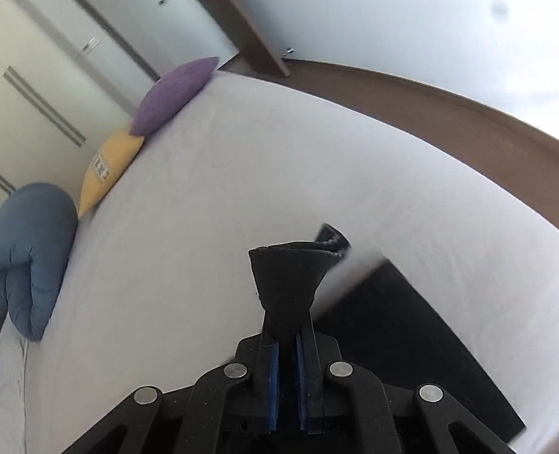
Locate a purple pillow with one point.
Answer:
(176, 94)

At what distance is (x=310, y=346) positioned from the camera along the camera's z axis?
0.273 feet

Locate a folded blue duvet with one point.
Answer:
(21,255)

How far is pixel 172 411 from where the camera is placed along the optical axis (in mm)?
59

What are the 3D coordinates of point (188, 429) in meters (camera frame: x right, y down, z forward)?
(-0.020, 0.041, 0.047)

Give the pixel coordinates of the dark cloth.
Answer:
(412, 349)

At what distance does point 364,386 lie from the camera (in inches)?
2.42

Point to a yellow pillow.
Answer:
(110,169)

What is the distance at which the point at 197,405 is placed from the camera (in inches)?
2.20

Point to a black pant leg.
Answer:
(294, 274)

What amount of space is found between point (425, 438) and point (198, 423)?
5.1 cm

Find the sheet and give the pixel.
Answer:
[247,169]

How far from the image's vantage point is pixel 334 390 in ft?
0.215

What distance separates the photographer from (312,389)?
6.8 centimetres

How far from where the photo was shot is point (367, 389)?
0.198ft

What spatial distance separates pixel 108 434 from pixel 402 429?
74mm

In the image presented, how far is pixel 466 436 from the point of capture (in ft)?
0.144

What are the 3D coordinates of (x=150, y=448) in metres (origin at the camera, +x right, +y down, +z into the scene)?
(-0.030, 0.047, 0.045)
